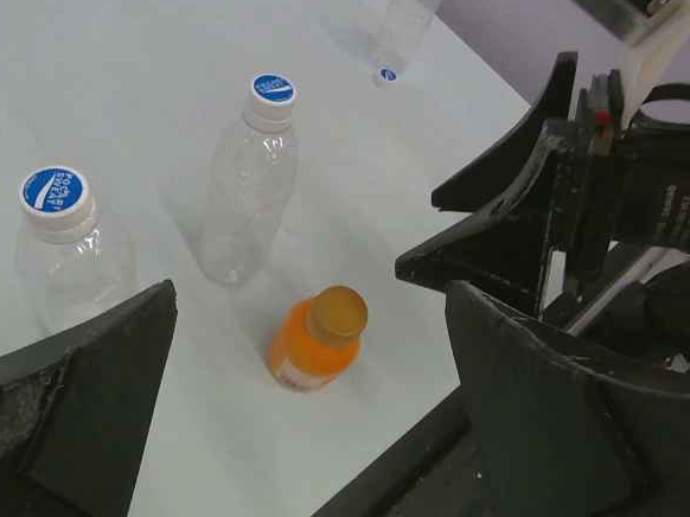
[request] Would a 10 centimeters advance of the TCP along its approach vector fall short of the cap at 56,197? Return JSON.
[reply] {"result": false}
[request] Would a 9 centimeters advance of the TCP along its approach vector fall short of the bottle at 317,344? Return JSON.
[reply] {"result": false}
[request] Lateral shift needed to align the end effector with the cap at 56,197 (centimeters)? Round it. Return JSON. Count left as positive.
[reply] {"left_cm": 12}
